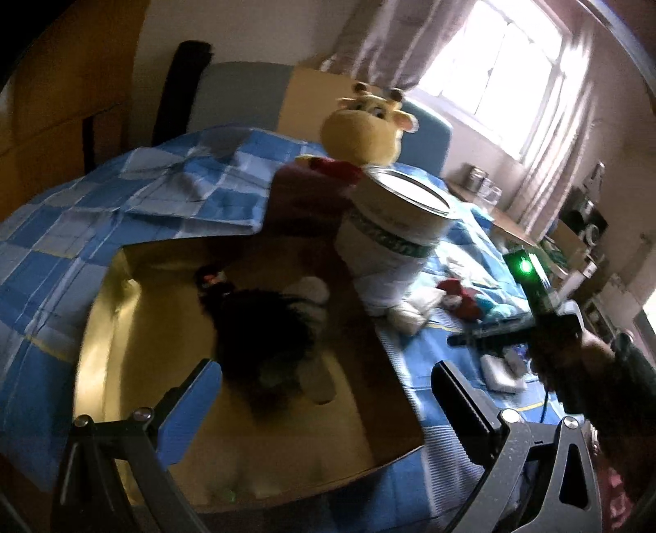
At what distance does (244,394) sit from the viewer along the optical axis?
0.679ft

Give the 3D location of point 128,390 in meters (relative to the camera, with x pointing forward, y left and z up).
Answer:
(0.168, 0.186, -0.099)

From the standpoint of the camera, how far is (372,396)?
8.89 inches

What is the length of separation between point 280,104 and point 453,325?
92.4cm

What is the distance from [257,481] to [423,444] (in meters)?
0.135

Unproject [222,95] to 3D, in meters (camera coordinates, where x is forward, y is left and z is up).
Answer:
(0.697, 0.393, 0.728)

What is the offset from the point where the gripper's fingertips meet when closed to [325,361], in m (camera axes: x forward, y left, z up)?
(0.122, 0.000, -0.043)

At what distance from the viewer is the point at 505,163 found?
122.2 centimetres

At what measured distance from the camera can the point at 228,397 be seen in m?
0.200

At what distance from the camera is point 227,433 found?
0.577ft

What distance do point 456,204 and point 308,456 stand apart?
87.0 cm

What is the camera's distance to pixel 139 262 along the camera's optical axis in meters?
0.255

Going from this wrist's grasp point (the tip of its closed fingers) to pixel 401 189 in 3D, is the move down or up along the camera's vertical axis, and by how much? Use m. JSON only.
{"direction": "up", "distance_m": 0.142}

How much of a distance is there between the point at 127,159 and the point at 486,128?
5.936ft

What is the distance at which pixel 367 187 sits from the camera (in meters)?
0.248

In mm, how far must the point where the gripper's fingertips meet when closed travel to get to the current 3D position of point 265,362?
96

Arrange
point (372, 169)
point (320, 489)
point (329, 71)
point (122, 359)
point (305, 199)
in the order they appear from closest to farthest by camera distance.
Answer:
point (320, 489) < point (122, 359) < point (372, 169) < point (305, 199) < point (329, 71)

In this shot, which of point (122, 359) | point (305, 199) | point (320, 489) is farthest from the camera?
point (305, 199)

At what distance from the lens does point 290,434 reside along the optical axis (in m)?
0.191

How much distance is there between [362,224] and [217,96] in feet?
2.977

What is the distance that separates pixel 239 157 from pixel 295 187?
1.194 feet

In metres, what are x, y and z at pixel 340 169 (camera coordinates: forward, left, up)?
(0.343, -0.021, 0.172)

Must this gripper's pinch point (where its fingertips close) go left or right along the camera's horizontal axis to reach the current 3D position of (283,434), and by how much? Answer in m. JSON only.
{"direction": "left", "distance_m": 0.037}

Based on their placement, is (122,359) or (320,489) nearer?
(320,489)

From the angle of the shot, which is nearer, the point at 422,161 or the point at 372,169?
the point at 372,169

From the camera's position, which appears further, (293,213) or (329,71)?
(329,71)

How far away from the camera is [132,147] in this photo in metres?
0.895
